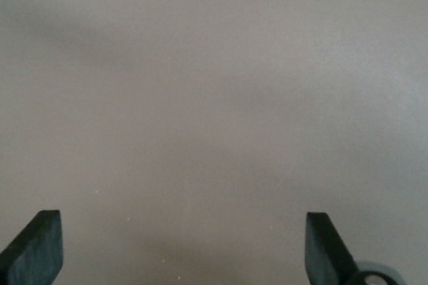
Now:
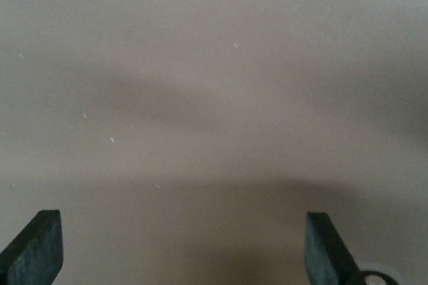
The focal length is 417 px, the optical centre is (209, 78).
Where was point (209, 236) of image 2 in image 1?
out of view
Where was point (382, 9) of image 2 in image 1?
[361, 215]
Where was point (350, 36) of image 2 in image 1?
[340, 229]
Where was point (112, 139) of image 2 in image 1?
[178, 277]
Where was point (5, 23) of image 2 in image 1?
[123, 198]
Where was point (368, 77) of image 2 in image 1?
hidden
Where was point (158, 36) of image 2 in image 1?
[223, 217]
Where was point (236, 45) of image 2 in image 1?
[271, 227]
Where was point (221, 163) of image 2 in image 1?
out of view
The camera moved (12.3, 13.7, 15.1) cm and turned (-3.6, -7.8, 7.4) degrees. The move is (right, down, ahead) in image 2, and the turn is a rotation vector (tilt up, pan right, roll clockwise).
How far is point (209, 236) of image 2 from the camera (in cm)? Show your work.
Same point in image 1: out of view, so can't triangulate
Depth ≈ 31.4 cm
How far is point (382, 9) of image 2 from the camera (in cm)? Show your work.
Same point in image 1: (361, 215)
Lens distortion: small
With the camera's turn undone = (361, 215) rotated by (3.6, 7.8, -7.4) degrees = (442, 169)
Shift in y = 169 - 9 = 160 px
Pixels from centre = 169 - 78 = 91 px
Depth = (focal length · move down - pixels from centre · move ahead) / shift = (417 · 13.7 - 91 · 15.1) / 160 = (5712.9 - 1374.1) / 160 = 4338.8 / 160 = 27.1 cm
